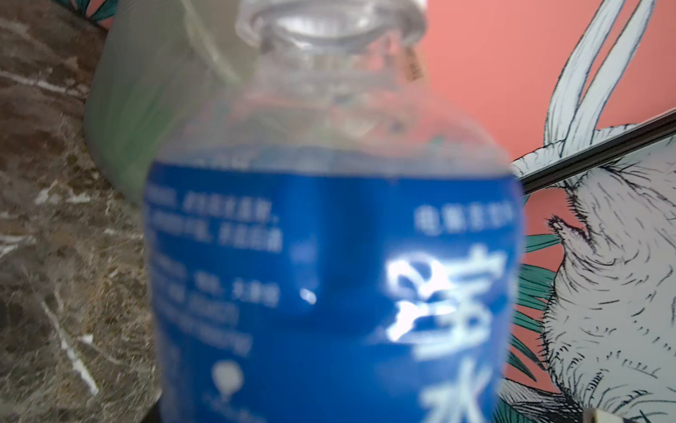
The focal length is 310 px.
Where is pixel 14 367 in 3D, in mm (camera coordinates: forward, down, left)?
(203, 110, 241)

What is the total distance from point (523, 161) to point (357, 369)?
34.77 inches

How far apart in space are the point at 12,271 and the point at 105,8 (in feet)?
1.132

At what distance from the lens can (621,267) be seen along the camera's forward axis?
71.9 cm

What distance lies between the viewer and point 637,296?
0.693m

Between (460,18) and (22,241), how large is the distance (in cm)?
60.5

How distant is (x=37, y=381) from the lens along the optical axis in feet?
0.692

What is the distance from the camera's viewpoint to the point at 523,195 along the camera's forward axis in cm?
87.0

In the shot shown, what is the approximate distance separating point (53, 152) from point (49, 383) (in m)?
0.196

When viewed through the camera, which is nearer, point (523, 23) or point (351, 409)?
point (351, 409)

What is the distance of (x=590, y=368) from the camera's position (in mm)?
703

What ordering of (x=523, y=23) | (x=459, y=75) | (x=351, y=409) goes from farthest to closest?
(x=459, y=75)
(x=523, y=23)
(x=351, y=409)

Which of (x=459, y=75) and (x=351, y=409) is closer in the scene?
(x=351, y=409)

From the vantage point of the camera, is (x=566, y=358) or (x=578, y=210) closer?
(x=566, y=358)

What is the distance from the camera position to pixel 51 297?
0.232 meters

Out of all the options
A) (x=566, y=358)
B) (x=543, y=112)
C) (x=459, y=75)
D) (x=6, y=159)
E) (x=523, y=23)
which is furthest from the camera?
(x=566, y=358)

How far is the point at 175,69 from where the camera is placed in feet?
0.652

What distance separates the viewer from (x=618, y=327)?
2.285 feet

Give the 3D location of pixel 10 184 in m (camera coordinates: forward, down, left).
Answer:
(0.231, -0.022, 0.292)

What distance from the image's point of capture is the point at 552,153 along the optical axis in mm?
790

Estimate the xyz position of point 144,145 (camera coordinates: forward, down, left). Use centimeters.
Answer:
(25.3, -5.6, 17.7)

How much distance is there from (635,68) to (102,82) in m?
0.843

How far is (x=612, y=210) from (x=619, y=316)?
0.668ft
